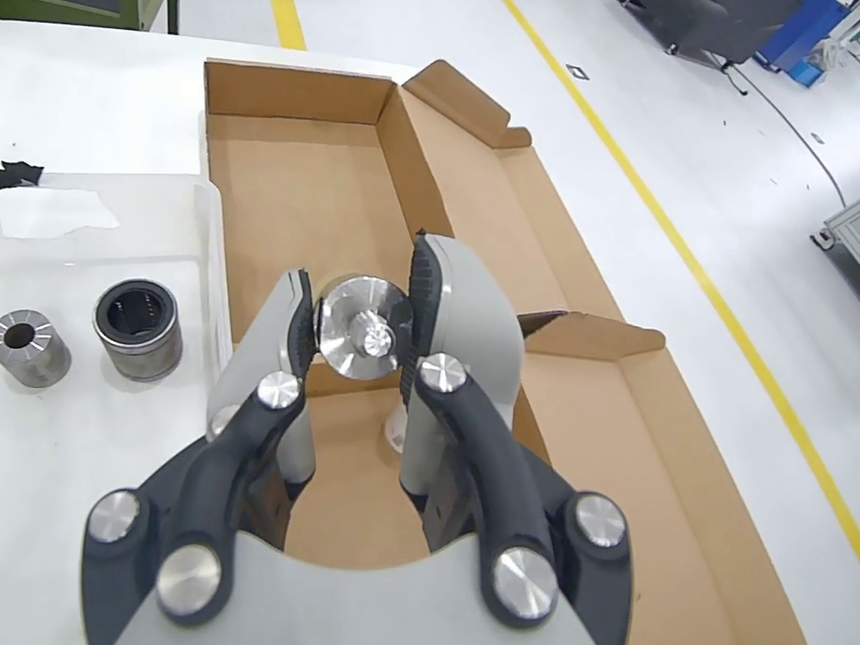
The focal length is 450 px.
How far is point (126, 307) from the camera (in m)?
0.314
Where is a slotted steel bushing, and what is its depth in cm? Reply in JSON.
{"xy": [28, 352], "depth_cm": 28.5}
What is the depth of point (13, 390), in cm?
31.4
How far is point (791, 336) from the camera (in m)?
1.708
